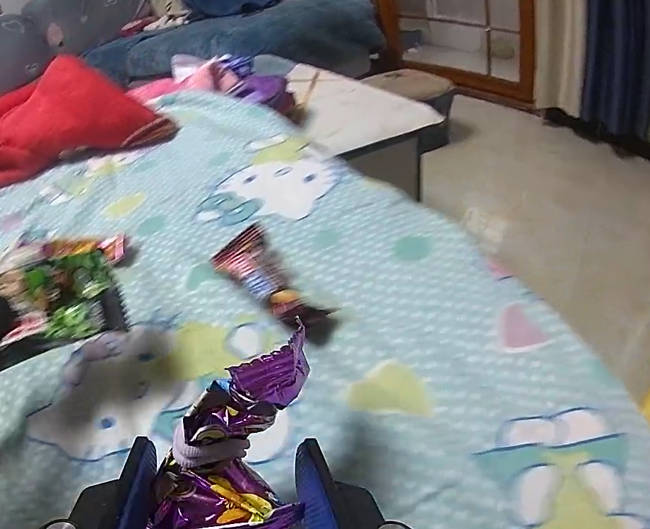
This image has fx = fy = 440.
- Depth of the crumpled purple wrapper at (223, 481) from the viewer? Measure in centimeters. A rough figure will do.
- 11 cm.
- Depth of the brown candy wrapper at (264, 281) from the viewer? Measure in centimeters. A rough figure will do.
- 20 cm.
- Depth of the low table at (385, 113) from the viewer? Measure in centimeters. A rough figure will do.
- 75 cm.
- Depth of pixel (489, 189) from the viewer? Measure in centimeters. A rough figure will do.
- 132 cm.
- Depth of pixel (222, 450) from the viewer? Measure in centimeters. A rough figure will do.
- 11 cm.
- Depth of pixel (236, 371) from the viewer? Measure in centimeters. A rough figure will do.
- 12 cm.
